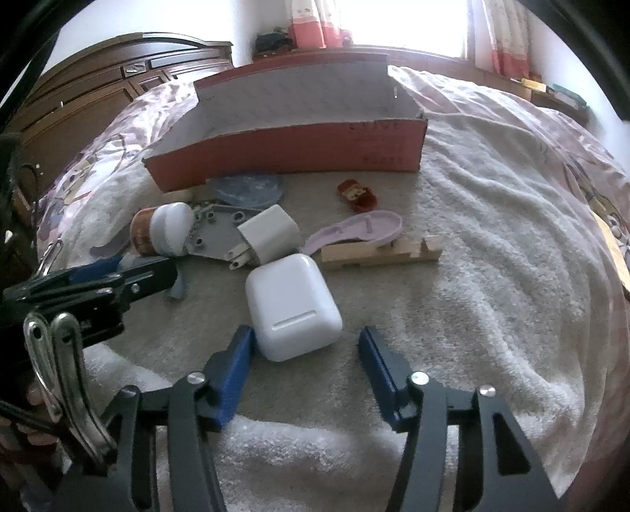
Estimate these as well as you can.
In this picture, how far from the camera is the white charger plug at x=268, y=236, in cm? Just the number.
13
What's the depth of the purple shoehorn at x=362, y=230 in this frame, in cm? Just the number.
15
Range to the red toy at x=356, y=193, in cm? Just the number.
16
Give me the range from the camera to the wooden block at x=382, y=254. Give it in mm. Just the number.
135
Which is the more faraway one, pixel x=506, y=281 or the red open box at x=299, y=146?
red open box at x=299, y=146
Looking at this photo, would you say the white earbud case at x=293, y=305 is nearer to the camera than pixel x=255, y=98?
Yes.
